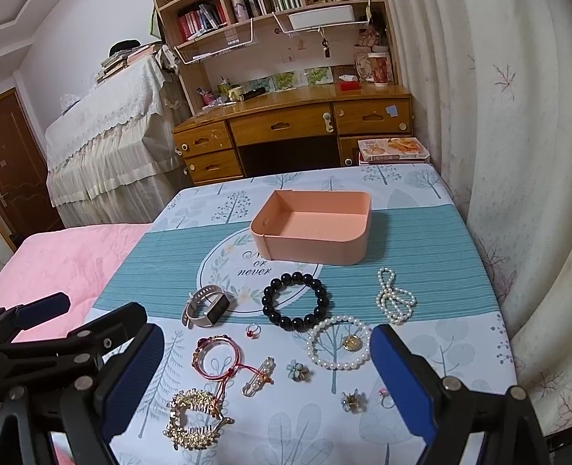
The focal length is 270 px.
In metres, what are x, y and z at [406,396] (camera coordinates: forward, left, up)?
(0.076, -0.044, -0.057)

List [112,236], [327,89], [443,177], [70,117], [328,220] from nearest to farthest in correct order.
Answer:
[328,220] → [443,177] → [112,236] → [327,89] → [70,117]

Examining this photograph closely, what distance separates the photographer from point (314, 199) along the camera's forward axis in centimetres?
48.0

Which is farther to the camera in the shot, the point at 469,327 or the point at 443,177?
the point at 443,177

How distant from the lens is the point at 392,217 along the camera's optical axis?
1.441 feet

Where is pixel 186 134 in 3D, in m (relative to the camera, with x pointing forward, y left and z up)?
(1.294, 0.512, 0.525)

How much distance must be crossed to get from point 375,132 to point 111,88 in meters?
1.592

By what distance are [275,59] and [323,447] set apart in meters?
1.775

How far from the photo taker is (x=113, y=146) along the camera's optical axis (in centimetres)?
135.0

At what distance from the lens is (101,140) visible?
4.579 ft

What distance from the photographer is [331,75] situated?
4.685 ft

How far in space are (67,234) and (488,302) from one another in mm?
1606

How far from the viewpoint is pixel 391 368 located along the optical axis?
0.091 m

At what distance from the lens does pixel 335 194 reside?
18.06 inches

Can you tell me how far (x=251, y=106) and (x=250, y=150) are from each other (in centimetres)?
25.2

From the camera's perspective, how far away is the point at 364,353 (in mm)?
264

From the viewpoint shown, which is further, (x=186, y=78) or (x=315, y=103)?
(x=186, y=78)
